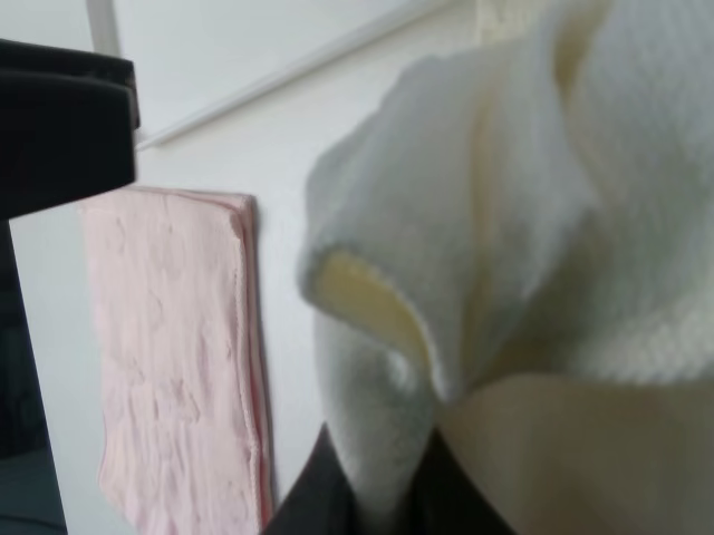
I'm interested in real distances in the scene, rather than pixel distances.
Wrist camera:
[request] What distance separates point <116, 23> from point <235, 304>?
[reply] 181 mm
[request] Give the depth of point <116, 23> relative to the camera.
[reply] 378 mm
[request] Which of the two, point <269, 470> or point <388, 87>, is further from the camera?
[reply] point <269, 470>
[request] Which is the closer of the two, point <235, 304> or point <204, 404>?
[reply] point <235, 304>
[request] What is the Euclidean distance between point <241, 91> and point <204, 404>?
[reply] 168 mm
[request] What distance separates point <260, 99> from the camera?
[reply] 282 mm
